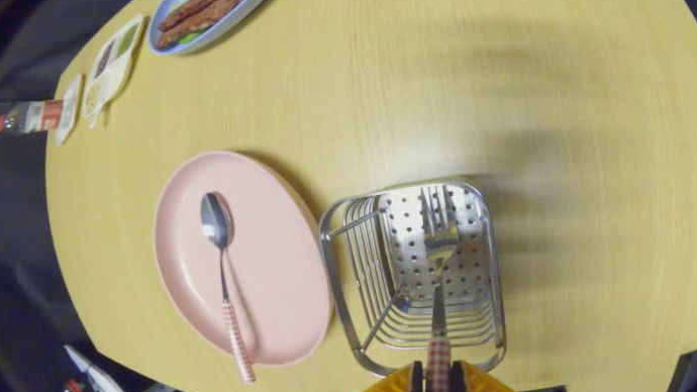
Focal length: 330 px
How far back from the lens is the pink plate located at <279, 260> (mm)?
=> Depth: 260 mm.
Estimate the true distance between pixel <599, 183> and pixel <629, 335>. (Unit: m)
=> The distance is about 0.152 m.
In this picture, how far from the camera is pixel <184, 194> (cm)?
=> 28.0 cm from the camera.
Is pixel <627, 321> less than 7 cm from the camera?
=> No
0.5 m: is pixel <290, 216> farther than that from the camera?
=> No
